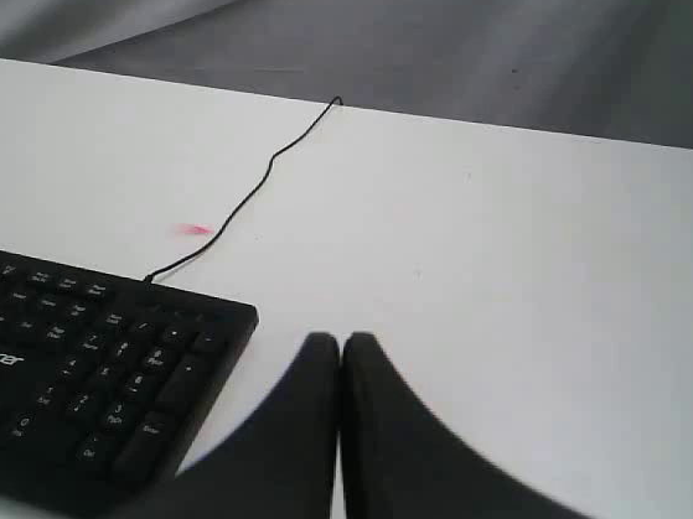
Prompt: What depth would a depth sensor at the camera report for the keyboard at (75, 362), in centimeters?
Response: 32.2

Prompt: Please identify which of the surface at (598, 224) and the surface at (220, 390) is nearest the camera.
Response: surface at (220, 390)

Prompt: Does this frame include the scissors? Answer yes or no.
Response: No.

